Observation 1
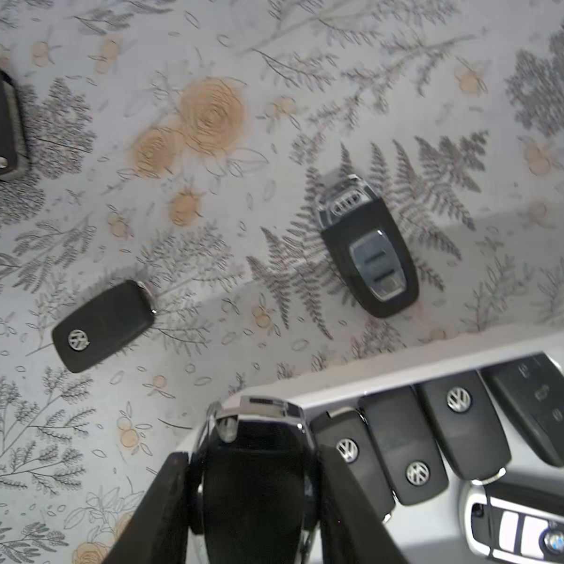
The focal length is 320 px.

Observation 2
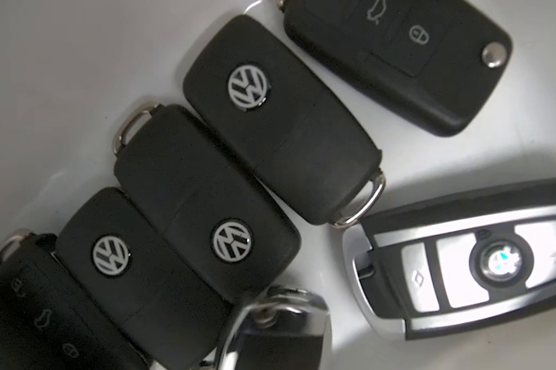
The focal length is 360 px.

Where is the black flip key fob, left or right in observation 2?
left

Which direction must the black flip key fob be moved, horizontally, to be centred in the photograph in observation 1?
left

